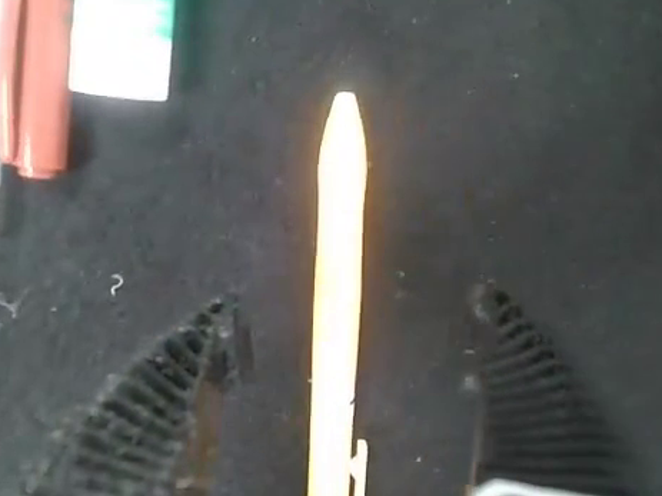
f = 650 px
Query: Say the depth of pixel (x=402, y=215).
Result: Pixel (x=402, y=215) sits about 16 centimeters away.
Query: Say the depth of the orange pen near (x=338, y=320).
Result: The orange pen near (x=338, y=320) sits about 16 centimeters away.
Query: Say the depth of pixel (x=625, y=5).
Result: Pixel (x=625, y=5) sits about 15 centimeters away.
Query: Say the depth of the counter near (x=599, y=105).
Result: The counter near (x=599, y=105) sits about 16 centimeters away.
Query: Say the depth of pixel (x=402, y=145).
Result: Pixel (x=402, y=145) sits about 15 centimeters away.
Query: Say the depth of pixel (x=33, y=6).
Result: Pixel (x=33, y=6) sits about 12 centimeters away.
